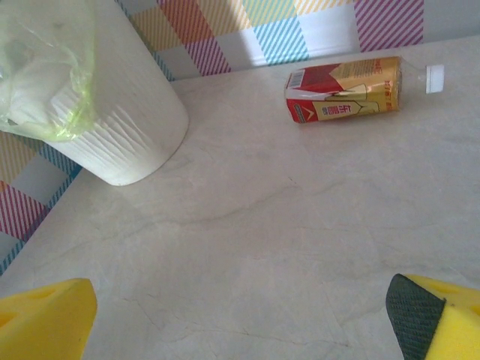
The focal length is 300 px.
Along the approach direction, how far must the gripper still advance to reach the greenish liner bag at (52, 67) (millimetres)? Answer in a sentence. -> The axial distance from the jaws to the greenish liner bag at (52, 67) is 308 millimetres.
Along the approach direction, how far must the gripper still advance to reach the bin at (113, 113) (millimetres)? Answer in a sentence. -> The axial distance from the jaws to the bin at (113, 113) is 366 millimetres.
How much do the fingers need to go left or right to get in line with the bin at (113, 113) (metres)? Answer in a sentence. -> The lateral move that lines the hand up with the bin at (113, 113) is 0.186 metres to the left.
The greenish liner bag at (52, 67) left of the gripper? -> Yes.
